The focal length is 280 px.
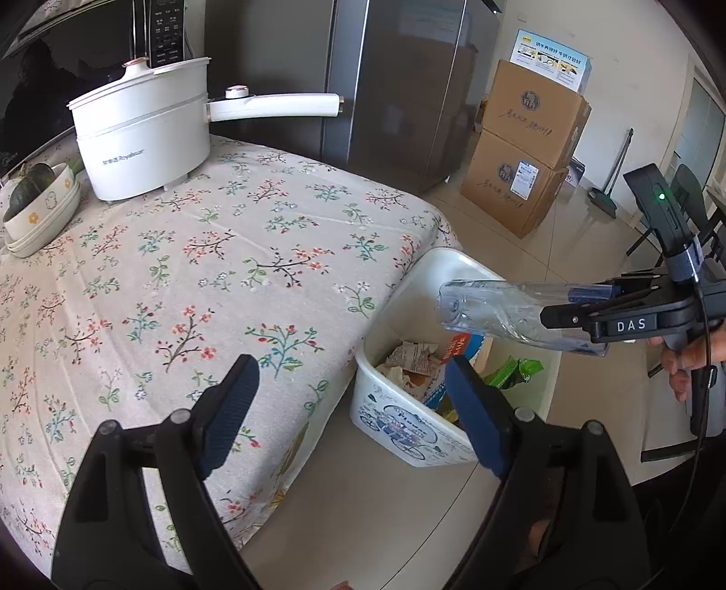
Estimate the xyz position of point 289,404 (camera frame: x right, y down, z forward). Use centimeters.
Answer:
(-4.0, 7.6, 16.4)

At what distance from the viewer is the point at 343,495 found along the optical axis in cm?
36.0

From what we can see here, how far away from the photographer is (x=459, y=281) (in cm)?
31.8

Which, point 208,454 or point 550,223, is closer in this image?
point 208,454

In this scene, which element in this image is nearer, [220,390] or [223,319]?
[220,390]

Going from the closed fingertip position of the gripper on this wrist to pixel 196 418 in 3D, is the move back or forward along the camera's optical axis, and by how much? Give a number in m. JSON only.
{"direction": "back", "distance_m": 0.063}

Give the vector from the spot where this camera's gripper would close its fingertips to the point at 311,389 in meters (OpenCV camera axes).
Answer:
(-0.026, 0.033, 0.044)

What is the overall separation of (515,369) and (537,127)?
33.60 inches

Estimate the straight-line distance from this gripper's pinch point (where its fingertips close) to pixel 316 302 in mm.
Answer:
97

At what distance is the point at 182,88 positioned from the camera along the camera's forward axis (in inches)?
9.45

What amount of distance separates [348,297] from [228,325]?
98mm

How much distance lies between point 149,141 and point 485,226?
3.291 feet

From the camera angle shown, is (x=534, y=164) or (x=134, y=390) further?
(x=534, y=164)

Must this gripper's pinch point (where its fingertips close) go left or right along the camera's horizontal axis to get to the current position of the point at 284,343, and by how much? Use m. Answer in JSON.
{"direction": "left", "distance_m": 0.048}

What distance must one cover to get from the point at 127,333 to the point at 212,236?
13.3cm

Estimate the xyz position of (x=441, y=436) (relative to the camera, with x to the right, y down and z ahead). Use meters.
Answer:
(0.093, 0.155, 0.246)

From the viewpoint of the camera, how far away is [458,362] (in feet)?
0.331

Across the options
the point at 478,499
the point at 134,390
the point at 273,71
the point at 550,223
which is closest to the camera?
the point at 134,390

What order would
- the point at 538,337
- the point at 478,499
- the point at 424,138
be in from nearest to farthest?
the point at 538,337, the point at 478,499, the point at 424,138

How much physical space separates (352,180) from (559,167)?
86.0cm

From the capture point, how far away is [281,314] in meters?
0.210

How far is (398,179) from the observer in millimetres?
704

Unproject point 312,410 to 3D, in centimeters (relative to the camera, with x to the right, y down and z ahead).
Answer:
(-2.6, 8.3, 17.3)

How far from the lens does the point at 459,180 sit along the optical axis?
3.724 feet

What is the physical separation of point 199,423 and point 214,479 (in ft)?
0.334

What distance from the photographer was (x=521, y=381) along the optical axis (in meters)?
0.290

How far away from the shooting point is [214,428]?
0.068m
